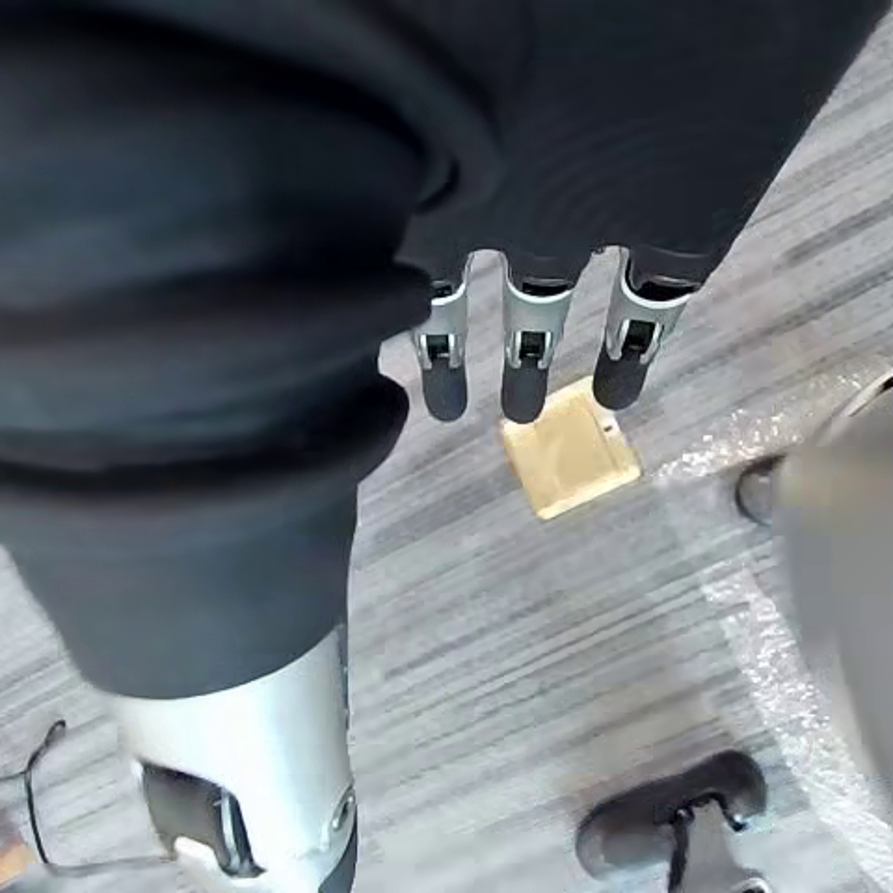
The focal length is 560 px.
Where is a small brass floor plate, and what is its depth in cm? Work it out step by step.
Pixel: (573, 456)
Edge pixels: (518, 474), (617, 425)
Apparent span = sqrt((617 - 518)^2 + (474 - 425)^2) = 110 px
Actual span ≈ 11.2 cm
Distance from the camera = focal length * actual span / apparent span = 560 * 11.2 / 110 = 57.0 cm
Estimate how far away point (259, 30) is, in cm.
3.4
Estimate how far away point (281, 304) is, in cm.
4.2
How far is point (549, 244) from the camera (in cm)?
8.1
